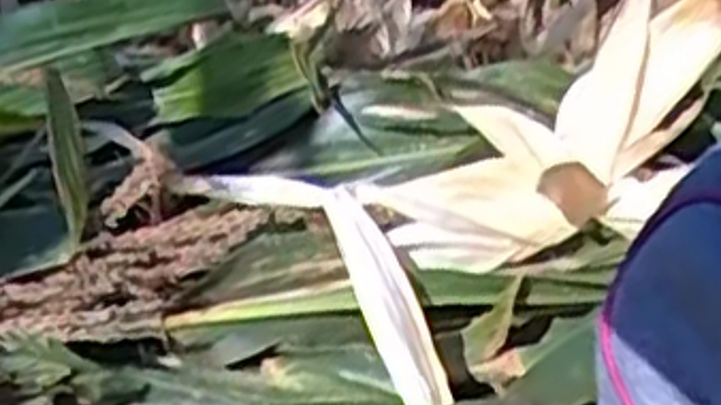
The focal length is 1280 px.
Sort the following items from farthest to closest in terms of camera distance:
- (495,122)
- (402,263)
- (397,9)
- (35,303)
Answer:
(397,9) → (495,122) → (402,263) → (35,303)

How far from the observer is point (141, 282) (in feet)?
3.01

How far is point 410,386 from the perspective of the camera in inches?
37.58

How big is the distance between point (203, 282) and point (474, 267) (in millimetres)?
211

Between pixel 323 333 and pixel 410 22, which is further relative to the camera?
pixel 410 22

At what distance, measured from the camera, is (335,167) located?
3.859 feet

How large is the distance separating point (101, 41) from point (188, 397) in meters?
0.41

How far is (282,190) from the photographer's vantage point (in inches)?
40.86

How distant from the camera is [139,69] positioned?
49.05 inches

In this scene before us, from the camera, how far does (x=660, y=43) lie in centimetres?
103.8

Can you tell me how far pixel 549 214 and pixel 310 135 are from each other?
0.799ft

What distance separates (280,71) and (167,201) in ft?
0.84

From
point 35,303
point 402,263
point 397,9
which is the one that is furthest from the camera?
point 397,9

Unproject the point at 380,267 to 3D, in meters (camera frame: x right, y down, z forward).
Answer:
(0.015, 0.049, 0.970)

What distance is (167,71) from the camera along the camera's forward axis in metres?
1.27

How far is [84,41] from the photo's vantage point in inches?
46.47

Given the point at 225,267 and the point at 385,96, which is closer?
the point at 225,267

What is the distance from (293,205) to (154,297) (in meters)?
0.14

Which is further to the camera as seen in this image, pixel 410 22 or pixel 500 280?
pixel 410 22

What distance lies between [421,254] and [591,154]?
18.1cm

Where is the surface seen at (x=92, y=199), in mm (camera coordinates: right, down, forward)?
(-205, -2, 972)

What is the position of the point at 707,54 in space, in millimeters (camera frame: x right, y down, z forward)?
(272, -117, 1032)

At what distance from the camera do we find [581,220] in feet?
3.42
